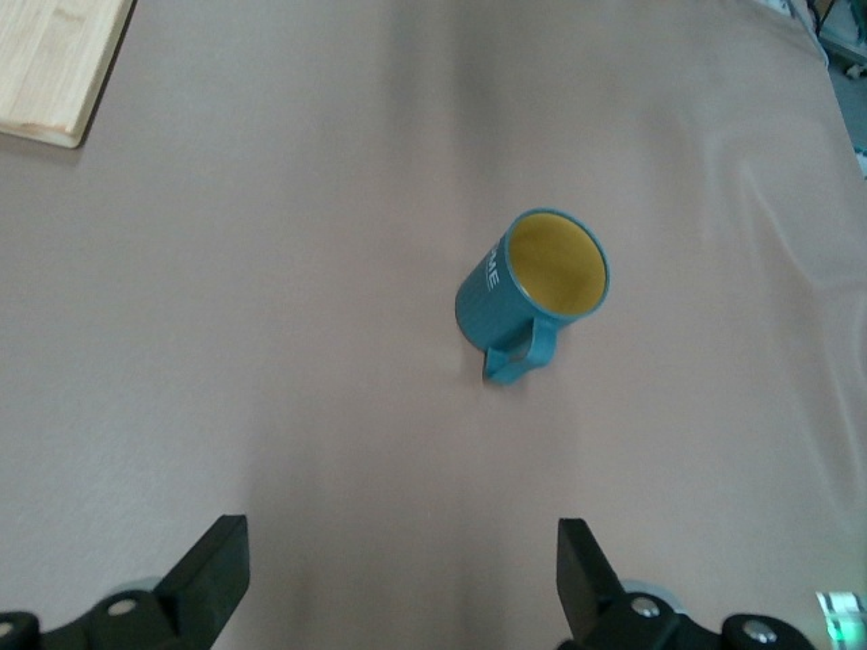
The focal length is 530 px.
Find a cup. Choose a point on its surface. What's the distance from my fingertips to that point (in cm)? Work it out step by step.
Where the fingertips would meet: pixel (404, 529), depth: about 16.4 cm
Cup: pixel (539, 280), depth: about 41.4 cm
Forward = object depth - fingertip depth = 41.4 - 16.4 = 25.0 cm
Right of the fingertips: about 9.1 cm
Down from the fingertips: about -10.1 cm
Straight-line distance = sqrt(forward^2 + right^2 + down^2) = sqrt(25.0^2 + 9.1^2 + (-10.1)^2) = 28.5 cm
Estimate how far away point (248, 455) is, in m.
0.331
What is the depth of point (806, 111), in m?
0.742
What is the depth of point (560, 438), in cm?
41.6
